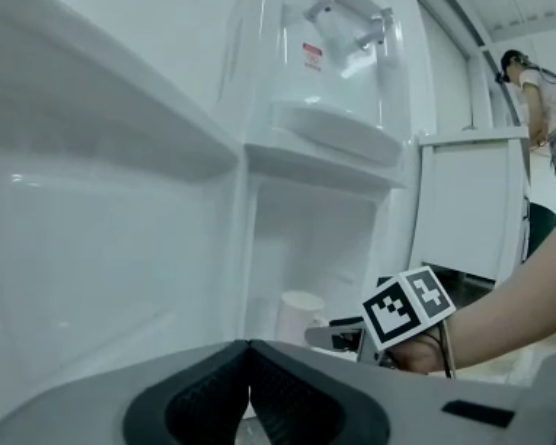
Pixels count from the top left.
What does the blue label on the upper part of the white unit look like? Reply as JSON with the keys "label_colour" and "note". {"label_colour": "red", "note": "The label is not blue; it is a small red label with print too blurry to read."}
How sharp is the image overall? Rather soft and slightly blurry
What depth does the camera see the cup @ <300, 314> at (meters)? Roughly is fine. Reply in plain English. The camera is 0.36 m from the cup @ <300, 314>.
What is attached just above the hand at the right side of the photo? A cube with black-and-white markers
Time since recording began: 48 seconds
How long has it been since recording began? 48 seconds
